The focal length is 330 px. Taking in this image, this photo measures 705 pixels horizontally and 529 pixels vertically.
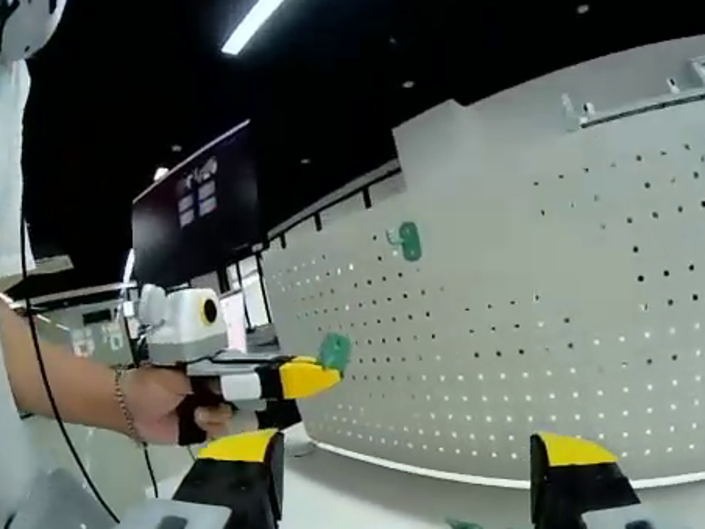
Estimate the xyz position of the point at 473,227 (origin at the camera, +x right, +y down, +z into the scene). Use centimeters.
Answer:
(12.2, -3.9, 31.8)

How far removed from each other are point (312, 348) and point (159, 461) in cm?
51.0

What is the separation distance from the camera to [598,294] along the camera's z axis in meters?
0.232

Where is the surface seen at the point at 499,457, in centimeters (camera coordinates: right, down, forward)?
(16.6, 22.7, 30.9)

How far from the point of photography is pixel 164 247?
91.3cm

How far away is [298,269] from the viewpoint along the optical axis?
53.7cm

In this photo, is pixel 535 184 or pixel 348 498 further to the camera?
pixel 348 498

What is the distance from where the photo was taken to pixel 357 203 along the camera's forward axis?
13.485 ft

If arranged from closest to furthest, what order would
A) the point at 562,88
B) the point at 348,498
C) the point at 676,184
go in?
the point at 676,184
the point at 348,498
the point at 562,88

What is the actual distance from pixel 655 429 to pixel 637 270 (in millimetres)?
163

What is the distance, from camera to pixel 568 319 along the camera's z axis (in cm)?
25.7

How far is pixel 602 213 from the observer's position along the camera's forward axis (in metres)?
0.224

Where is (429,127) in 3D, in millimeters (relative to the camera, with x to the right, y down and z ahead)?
(714, -1349, 2956)

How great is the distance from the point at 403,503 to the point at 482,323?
0.833 feet

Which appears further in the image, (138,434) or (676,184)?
(138,434)

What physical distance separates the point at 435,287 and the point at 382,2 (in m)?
2.425

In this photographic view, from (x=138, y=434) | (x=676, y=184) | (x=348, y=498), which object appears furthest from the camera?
(x=348, y=498)

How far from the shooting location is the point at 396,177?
12.048 feet

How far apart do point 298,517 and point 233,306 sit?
650mm

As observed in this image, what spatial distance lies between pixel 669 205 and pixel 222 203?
0.886 m

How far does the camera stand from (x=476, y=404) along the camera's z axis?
1.080 feet

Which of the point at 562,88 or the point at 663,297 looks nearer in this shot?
the point at 663,297

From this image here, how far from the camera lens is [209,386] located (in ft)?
0.811
